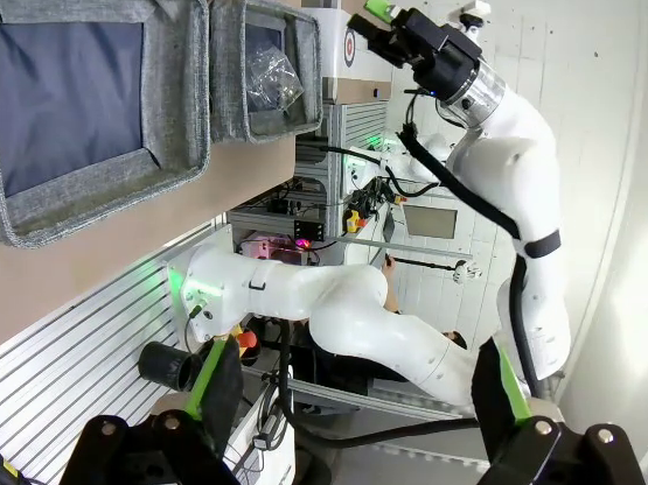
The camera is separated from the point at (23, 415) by 467mm.
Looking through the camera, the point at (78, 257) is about 411mm away.
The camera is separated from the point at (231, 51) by 530mm.
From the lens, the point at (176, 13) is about 429mm away.
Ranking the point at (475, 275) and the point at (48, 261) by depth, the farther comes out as the point at (475, 275).
